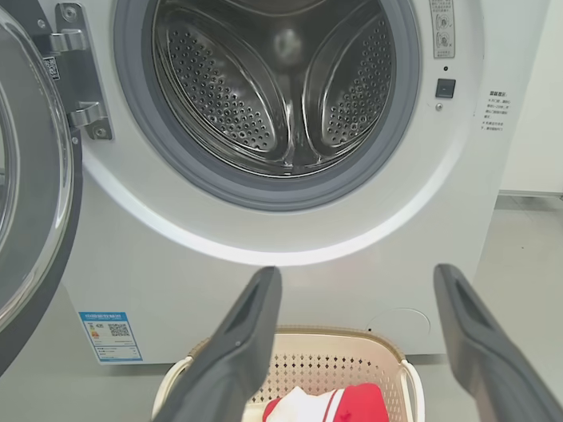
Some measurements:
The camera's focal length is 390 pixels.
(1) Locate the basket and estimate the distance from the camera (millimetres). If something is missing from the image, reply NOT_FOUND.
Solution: 319,337, 531 millimeters
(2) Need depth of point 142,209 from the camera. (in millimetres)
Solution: The camera is 534 millimeters from point 142,209.
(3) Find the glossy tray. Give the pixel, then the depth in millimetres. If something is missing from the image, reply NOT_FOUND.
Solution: NOT_FOUND
